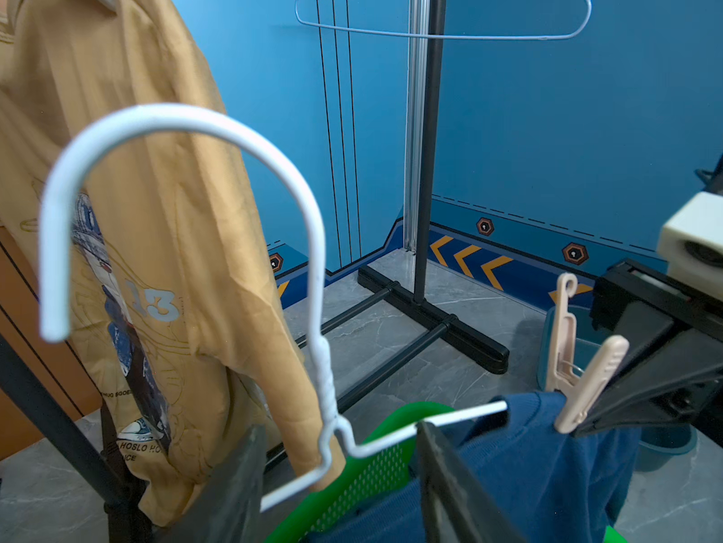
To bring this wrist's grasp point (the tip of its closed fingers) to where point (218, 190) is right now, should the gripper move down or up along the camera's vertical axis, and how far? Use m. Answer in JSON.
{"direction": "up", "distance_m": 0.080}

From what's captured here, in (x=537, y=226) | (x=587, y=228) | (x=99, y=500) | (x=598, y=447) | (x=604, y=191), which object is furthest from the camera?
(x=537, y=226)

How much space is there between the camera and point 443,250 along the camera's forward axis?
92.1cm

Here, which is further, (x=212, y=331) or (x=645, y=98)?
(x=645, y=98)

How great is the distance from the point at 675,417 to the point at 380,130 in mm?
717

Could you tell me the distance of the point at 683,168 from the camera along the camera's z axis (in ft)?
1.668

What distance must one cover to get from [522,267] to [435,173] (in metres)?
0.317

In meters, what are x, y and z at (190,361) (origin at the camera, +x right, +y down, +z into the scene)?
(-0.142, 0.070, 0.244)

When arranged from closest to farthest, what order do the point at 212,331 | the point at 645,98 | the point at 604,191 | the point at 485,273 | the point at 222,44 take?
the point at 212,331 < the point at 222,44 < the point at 645,98 < the point at 604,191 < the point at 485,273

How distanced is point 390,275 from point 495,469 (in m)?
0.661

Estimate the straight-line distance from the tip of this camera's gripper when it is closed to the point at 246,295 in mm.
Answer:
70

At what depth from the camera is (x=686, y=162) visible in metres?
0.503

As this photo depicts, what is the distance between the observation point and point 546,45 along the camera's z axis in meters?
0.571

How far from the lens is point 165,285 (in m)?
0.212

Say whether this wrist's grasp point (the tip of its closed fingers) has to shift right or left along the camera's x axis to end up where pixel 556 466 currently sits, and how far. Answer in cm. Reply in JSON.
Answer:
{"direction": "right", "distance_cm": 12.4}

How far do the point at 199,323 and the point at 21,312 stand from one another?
0.457 metres

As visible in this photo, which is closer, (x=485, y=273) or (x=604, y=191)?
(x=604, y=191)

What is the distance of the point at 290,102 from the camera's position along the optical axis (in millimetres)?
580

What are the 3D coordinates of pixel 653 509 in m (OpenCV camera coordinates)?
(0.344, 0.264, 0.386)

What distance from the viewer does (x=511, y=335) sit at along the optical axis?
628mm

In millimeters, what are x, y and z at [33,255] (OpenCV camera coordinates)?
(-399, -18, 344)

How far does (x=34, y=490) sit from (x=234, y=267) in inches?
22.49

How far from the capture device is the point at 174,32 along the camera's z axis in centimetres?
11.1

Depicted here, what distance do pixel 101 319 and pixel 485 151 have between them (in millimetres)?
791

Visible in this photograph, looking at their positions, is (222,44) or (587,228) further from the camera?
(587,228)

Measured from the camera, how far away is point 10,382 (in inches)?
9.72

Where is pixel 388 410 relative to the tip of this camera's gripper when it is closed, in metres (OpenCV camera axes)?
(0.047, 0.160, 0.401)
